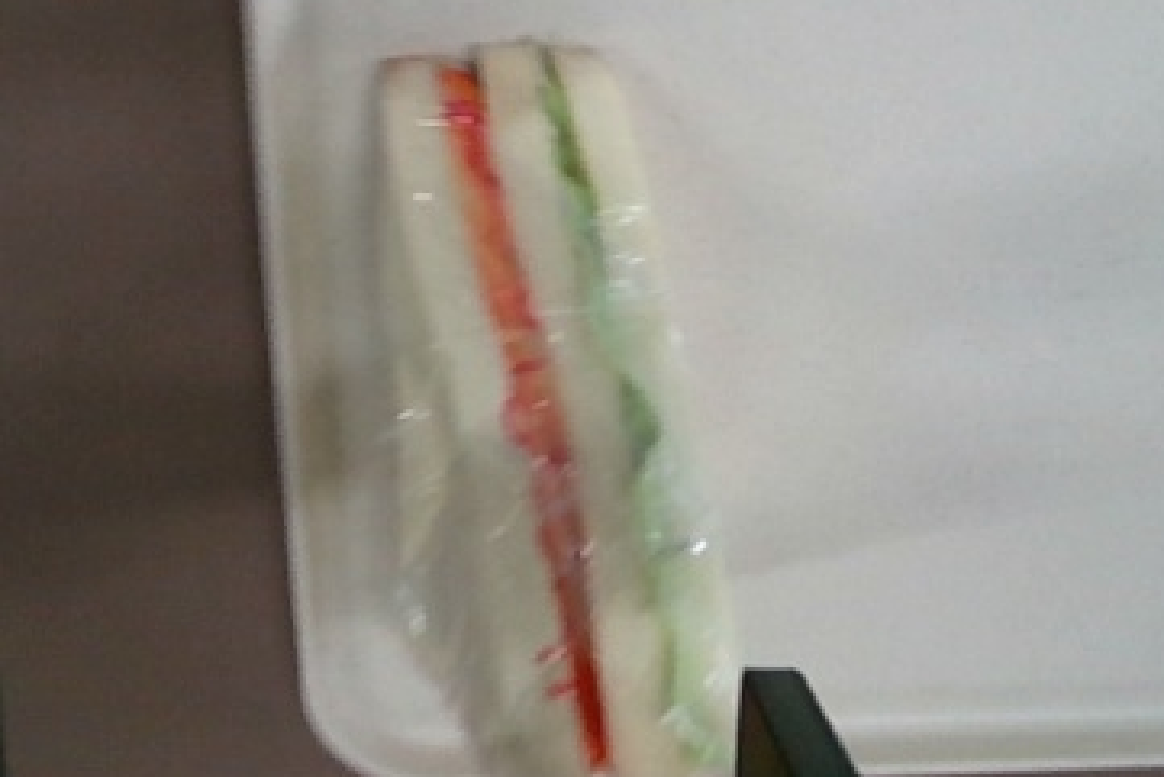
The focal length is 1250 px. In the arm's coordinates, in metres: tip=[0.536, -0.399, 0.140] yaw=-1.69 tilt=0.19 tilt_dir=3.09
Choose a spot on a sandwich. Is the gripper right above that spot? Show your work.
Sandwich: at (556, 449)
Going straight down, the gripper lands at: (404, 360)
Gap right in the picture ≈ 0.028 m
Gap up in the picture ≈ -0.002 m
Picture right, in the arm's axes = (cos(yaw), sin(yaw)) = (cos(-1.69), sin(-1.69)) = (-0.119, -0.993)
Picture up, in the arm's axes = (-sin(yaw), cos(yaw)) = (0.993, -0.119)
Move = gap right * picture right + gap up * picture up = 0.028 * (-0.119, -0.993) + (-0.002) * (0.993, -0.119) = (-0.005, -0.028) m
Goal = tip + move = (0.536, -0.399) + (-0.005, -0.028) = (0.531, -0.427) m
Distance to move = sqrt((-0.005)^2 + (-0.028)^2) = 0.028 m
Lined up (within 0.02 m)? 0.028 >= 0.02, so no
